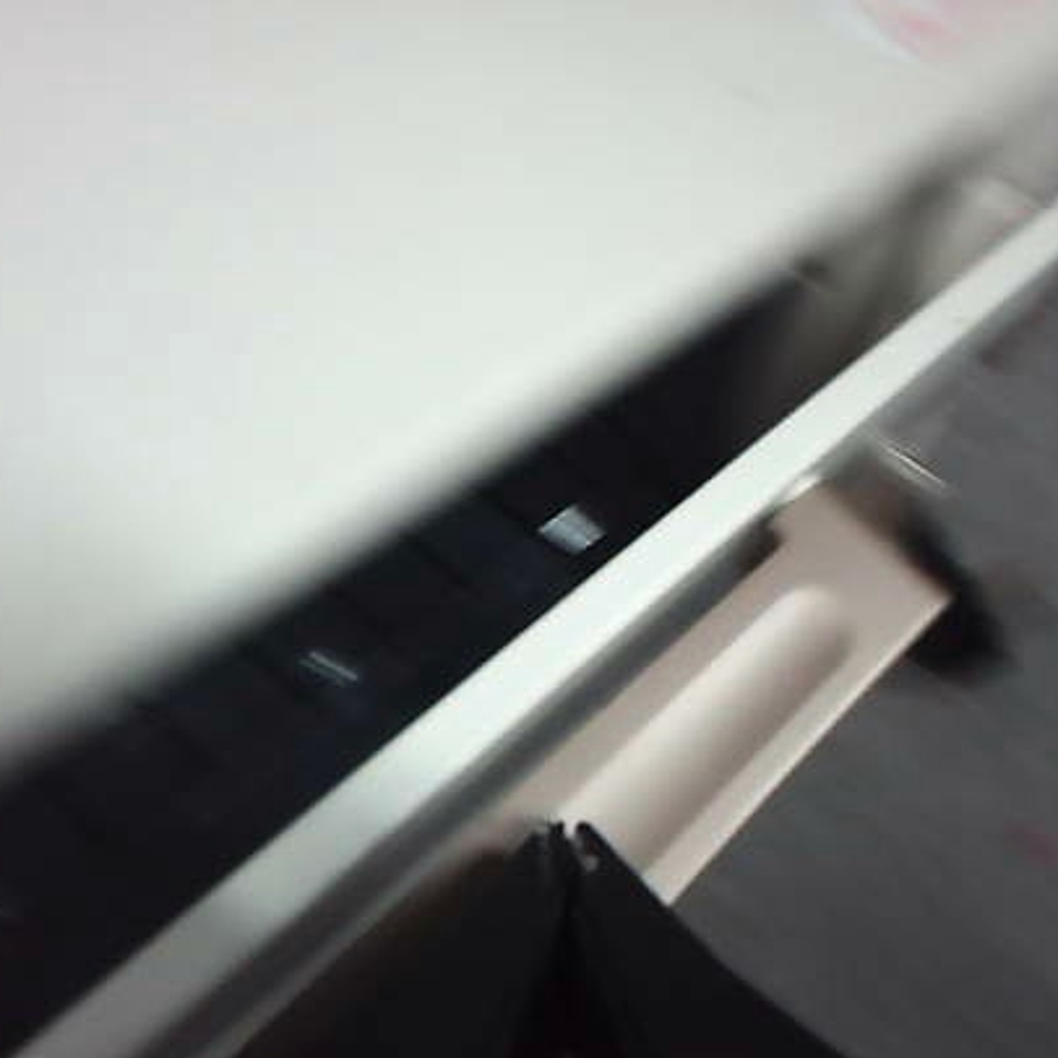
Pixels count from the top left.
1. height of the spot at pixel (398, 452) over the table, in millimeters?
Approximately 0 millimeters.
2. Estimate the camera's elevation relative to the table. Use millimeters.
Approximately 112 millimeters.
